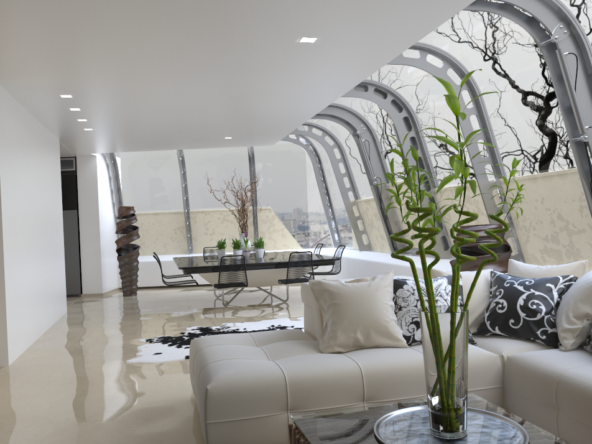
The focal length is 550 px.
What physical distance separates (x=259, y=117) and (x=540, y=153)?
155 inches

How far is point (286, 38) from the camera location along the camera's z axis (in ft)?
15.5

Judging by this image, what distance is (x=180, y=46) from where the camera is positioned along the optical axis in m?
4.77

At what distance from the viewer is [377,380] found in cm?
323

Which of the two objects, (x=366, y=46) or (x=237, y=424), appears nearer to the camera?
(x=237, y=424)

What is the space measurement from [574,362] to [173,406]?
273 centimetres

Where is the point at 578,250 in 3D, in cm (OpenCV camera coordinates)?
(282, 28, 554)

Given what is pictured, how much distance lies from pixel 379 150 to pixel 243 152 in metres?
3.92

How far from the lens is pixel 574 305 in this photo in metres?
3.40

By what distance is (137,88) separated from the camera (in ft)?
20.1

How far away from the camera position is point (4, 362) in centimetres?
555

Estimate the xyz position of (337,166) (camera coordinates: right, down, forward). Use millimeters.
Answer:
(806, -1085, 10783)

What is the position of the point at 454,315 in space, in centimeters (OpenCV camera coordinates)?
(63, 38, 222)

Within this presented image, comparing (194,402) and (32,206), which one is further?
(32,206)

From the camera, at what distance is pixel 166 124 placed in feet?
27.3

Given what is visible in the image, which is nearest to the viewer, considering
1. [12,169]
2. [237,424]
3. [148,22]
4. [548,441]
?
[548,441]

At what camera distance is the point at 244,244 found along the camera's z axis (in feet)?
31.9

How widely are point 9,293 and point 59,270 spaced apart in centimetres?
311

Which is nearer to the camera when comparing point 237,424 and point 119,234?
point 237,424

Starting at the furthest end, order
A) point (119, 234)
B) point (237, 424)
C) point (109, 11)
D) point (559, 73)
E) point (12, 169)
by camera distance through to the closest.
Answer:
point (119, 234) → point (12, 169) → point (559, 73) → point (109, 11) → point (237, 424)

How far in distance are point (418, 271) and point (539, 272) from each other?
387cm

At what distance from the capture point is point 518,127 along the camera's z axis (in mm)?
5868

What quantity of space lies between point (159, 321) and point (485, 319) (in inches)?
209
